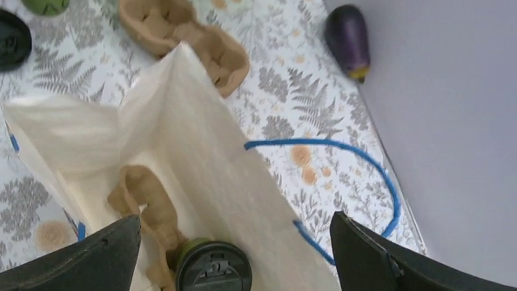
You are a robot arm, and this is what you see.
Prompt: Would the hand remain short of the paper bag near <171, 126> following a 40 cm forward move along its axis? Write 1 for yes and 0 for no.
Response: 0

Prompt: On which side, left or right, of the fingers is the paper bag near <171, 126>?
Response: left

